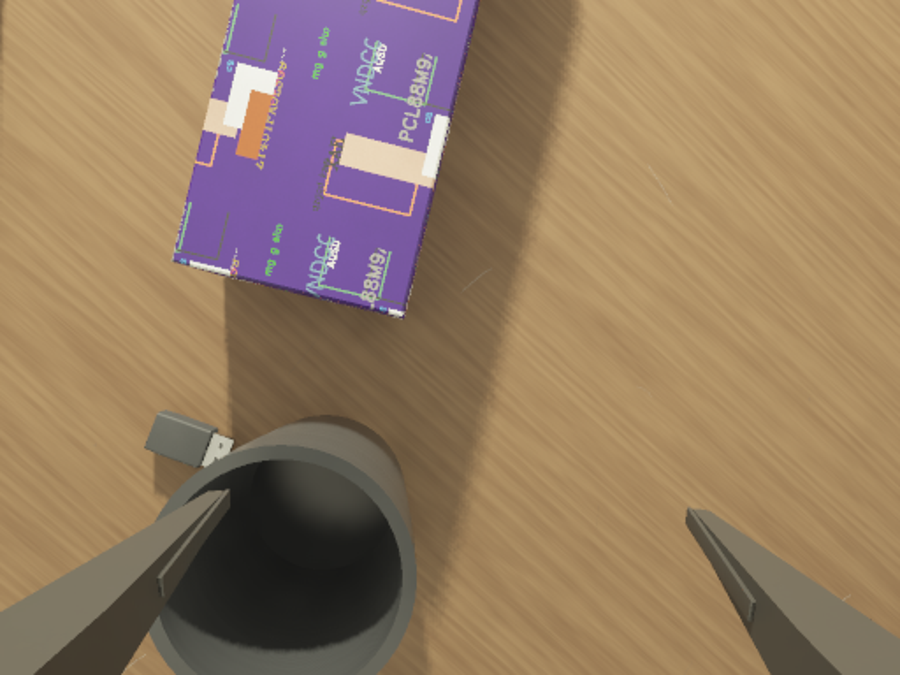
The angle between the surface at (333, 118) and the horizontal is 0 deg.
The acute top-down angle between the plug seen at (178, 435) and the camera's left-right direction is 21 deg.
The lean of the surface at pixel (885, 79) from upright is 90 deg.
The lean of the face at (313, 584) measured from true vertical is 3 deg.
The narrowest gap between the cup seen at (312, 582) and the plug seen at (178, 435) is 0.3 inches.
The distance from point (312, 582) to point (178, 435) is 3.1 inches.
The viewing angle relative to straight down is 4 deg.
